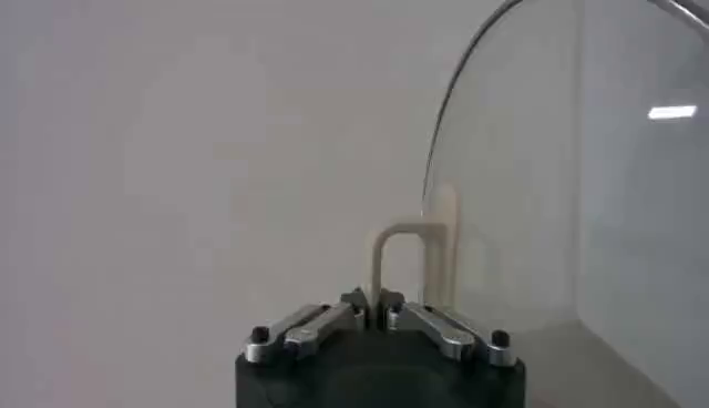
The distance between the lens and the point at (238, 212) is 589 mm.
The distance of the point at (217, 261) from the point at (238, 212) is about 93 mm.
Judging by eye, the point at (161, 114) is 556 mm from the camera.
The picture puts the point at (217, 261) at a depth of 607 mm.
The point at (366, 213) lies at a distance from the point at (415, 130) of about 148 mm.
